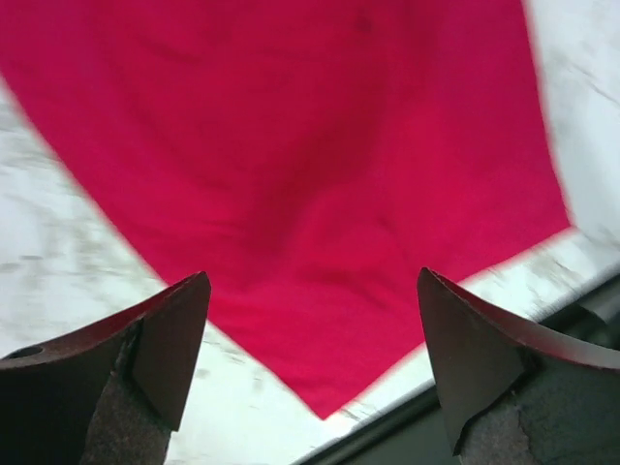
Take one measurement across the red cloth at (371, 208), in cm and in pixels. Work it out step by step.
Physical span ≈ 41.0 cm
Edges: (102, 208), (563, 208)
Apparent span = 563 − 102 = 461 px
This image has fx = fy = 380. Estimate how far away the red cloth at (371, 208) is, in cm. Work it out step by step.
Depth = focal length × physical span / apparent span = 380 × 41.0 / 461 = 33.8 cm
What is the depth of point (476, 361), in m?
0.095
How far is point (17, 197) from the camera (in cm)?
29.2
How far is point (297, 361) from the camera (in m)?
0.356
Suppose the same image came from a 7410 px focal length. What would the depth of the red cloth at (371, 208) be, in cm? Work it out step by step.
Depth = focal length × physical span / apparent span = 7410 × 41.0 / 461 = 659.0 cm
